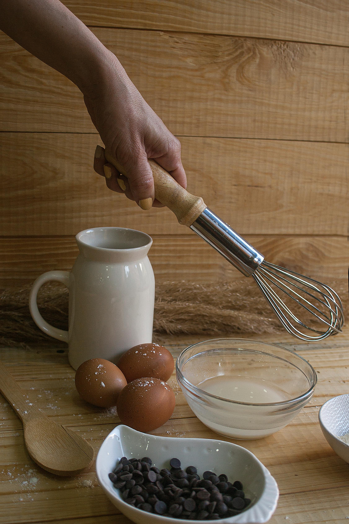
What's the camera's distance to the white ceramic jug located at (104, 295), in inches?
24.9 in
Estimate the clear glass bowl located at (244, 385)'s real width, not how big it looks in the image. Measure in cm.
13.1 cm
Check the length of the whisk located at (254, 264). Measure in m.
0.278 m
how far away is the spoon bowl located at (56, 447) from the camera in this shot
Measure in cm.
53.7 cm
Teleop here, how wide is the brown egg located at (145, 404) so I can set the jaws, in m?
0.046 m
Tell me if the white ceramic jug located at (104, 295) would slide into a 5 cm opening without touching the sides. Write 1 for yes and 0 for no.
0
